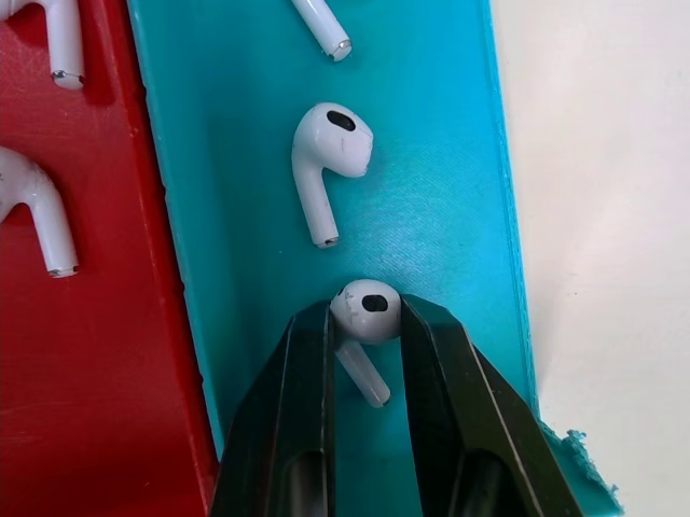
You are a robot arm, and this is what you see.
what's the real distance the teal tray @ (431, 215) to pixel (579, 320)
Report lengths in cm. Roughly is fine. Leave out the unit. 5
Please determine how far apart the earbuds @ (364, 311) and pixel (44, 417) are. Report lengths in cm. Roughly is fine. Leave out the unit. 9
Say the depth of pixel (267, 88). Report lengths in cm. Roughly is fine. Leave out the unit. 10
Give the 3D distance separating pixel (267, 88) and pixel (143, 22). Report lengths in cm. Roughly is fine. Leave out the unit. 3
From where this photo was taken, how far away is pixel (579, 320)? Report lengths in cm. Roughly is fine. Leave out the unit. 12
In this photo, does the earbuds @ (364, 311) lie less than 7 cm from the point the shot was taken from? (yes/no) no
